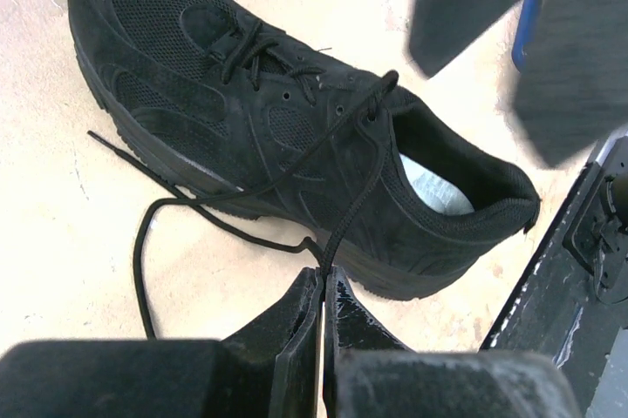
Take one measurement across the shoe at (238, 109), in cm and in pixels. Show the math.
Physical size ≈ 24.4 cm
Edges: (70, 21), (495, 243)
Size in pixels = √((495 - 70)² + (243 - 21)²) = 479 px
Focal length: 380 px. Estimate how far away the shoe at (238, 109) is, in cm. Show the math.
Depth = focal length · physical size / size in pixels = 380 · 24.4 / 479 = 19.4 cm
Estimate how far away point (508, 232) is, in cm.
19.3
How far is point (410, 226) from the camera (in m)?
0.19
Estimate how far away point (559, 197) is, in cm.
38.6
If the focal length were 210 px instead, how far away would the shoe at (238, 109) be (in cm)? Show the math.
Depth = focal length · physical size / size in pixels = 210 · 24.4 / 479 = 10.7 cm
